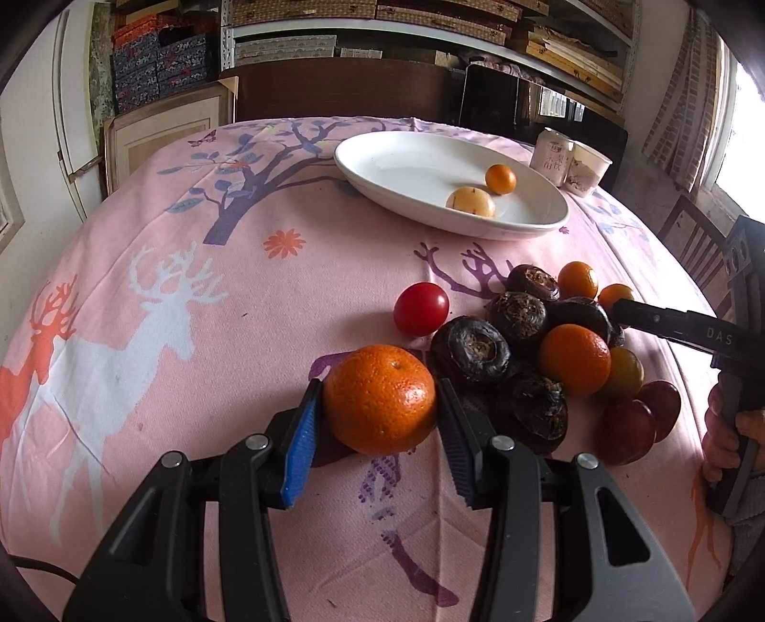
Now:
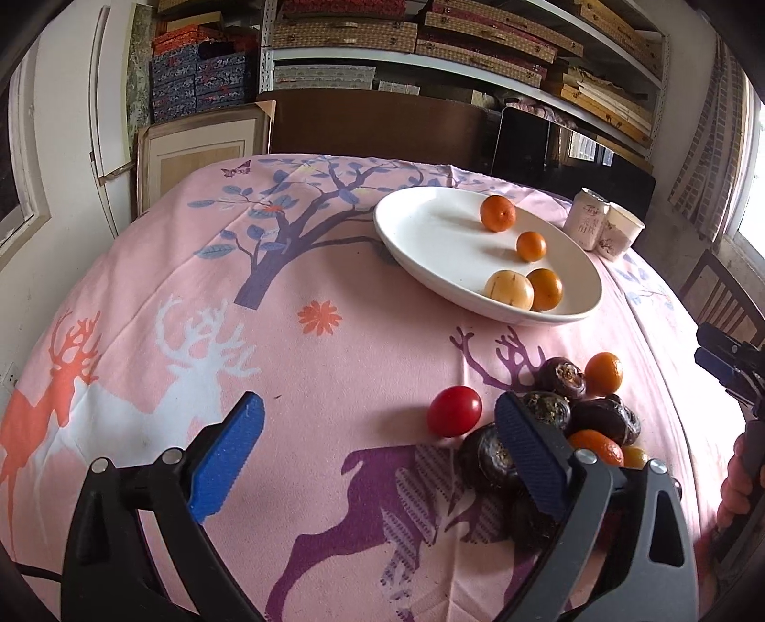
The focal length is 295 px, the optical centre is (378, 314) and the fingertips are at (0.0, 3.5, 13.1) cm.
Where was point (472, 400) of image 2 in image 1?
[438, 296]
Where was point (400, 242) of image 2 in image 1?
[360, 171]
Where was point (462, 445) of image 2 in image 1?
[431, 340]
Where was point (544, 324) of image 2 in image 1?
[510, 234]
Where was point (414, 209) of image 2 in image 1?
[376, 148]
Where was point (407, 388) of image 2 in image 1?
[373, 295]
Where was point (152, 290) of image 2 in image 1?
[126, 246]
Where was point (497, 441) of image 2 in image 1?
[468, 334]
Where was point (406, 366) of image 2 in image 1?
[370, 276]
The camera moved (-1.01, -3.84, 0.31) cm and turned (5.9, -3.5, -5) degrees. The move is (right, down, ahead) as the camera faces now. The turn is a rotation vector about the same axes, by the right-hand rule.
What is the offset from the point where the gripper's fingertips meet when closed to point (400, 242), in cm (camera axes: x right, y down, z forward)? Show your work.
Match in image 1: (360, 171)
Lens distortion: too large to triangulate
Estimated depth ≈ 28.4 cm
Right of the camera ≈ 2.1 cm
Down from the camera ≈ -7.1 cm
From the fingertips = (right, down, depth) − fingertips = (2.1, -7.1, 28.4) − (0.0, 3.5, 13.1) = (2.1, -10.6, 15.3) cm
Between the fingers? no
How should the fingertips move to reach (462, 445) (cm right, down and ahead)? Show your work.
Match in image 1: (431, 340)
Lens distortion: too large to triangulate
Estimated depth ≈ 14.1 cm
Right of the camera ≈ 4.4 cm
Down from the camera ≈ 6.9 cm
From the fingertips = (right, down, depth) − fingertips = (4.4, 6.9, 14.1) − (0.0, 3.5, 13.1) = (4.4, 3.4, 1.0) cm
Between the fingers? no
